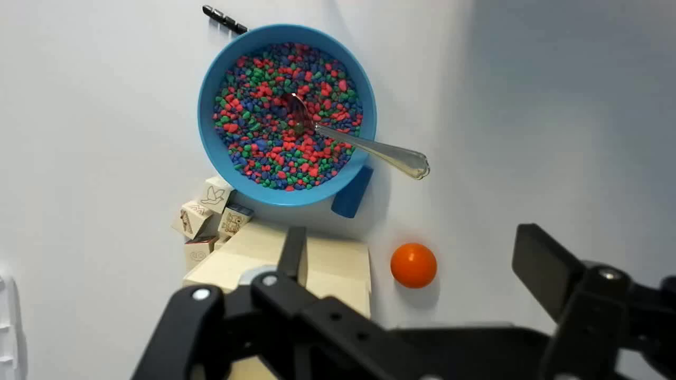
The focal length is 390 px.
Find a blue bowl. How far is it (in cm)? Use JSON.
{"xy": [207, 114], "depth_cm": 39.9}
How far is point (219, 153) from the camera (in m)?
0.407
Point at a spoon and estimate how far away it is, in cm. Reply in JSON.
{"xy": [369, 146], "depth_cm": 35.4}
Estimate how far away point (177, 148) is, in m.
0.461
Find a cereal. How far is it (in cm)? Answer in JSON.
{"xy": [256, 145], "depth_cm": 41.4}
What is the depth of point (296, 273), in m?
0.126
